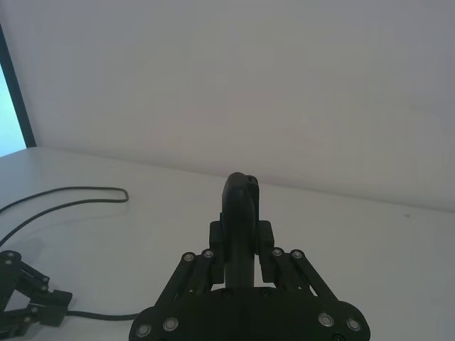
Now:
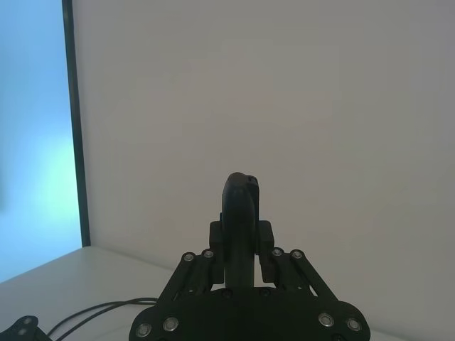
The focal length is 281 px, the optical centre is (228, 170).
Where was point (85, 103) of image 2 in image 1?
out of view
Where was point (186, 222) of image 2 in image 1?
[139, 108]
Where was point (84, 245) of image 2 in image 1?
[29, 146]
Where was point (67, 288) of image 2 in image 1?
[12, 182]
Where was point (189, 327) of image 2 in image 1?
on the gripper
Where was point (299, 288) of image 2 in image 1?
on the gripper
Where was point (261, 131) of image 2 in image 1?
out of view
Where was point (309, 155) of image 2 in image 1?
[270, 11]
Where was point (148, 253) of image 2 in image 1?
[103, 148]
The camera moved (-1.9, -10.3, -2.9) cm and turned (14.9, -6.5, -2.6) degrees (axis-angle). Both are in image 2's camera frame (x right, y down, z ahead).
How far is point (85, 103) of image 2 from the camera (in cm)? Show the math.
Same point in image 1: out of view, so can't triangulate
Depth by eye ≈ 73.2 cm
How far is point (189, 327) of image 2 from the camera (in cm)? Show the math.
Same point in image 1: it moves with the camera, so can't triangulate
Depth by eye ≈ 10.0 cm
